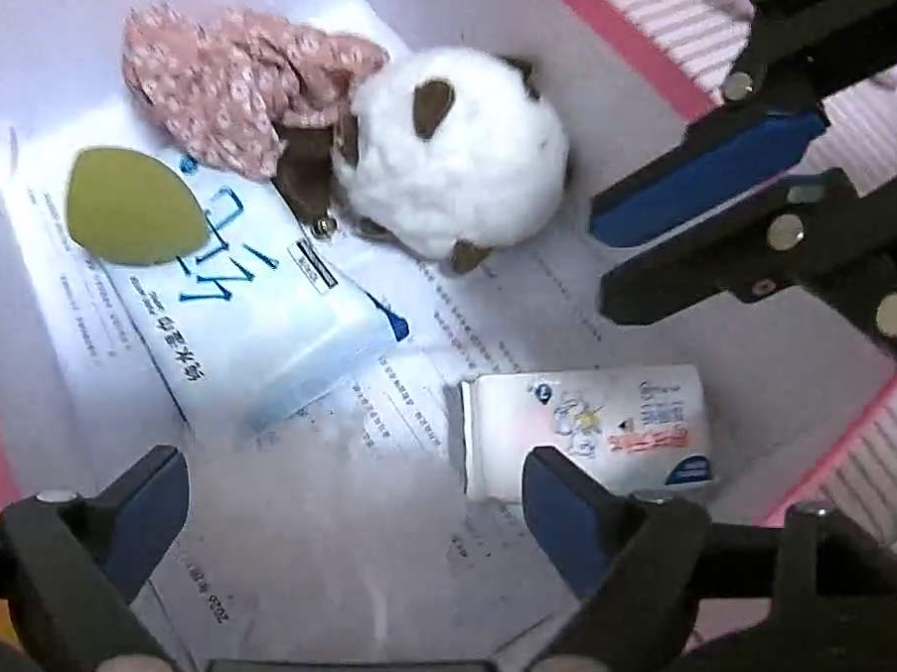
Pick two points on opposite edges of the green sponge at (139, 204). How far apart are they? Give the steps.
Physical size ≈ 3.9 cm
Opposite edges: (130, 266), (147, 155)
Size in the image = sqrt((147 - 130)^2 + (266 - 155)^2) = 112 px
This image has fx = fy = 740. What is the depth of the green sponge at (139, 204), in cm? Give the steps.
Depth = focal length * physical size / size in the image = 740 * 3.9 / 112 = 25.8 cm
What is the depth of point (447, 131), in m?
0.222
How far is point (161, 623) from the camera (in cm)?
20.9
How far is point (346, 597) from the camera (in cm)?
21.8
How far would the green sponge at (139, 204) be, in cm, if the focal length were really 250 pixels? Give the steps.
Depth = focal length * physical size / size in the image = 250 * 3.9 / 112 = 8.7 cm
